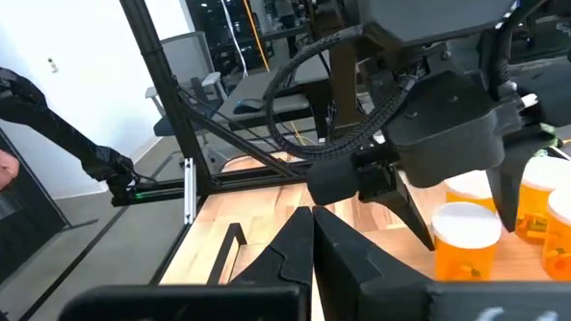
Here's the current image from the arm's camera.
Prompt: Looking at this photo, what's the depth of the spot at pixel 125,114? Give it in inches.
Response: Somewhere near 126.9in.

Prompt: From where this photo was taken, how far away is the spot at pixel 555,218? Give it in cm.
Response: Maybe 22.5cm.

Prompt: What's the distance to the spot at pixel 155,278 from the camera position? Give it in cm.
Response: 56.3cm.

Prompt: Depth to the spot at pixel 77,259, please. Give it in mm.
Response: The depth is 2196mm.

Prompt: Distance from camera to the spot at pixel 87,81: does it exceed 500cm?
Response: no

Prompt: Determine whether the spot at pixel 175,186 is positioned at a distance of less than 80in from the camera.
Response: yes

